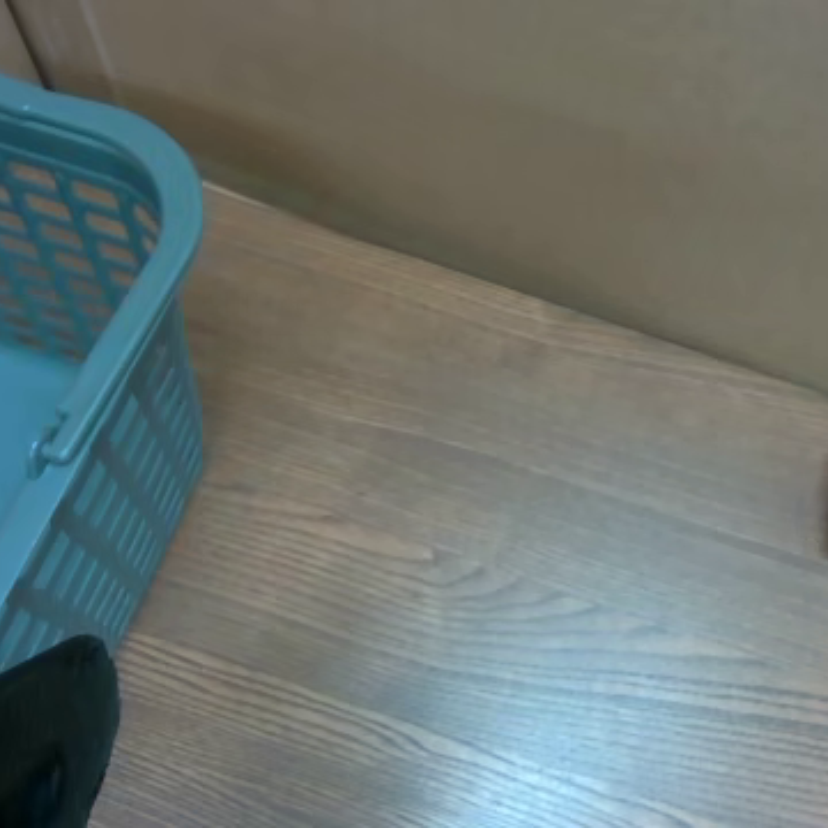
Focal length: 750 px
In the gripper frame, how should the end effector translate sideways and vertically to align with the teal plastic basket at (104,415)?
16.2 centimetres to the left, 6.2 centimetres down
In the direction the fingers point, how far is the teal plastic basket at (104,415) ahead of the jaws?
20.3 centimetres
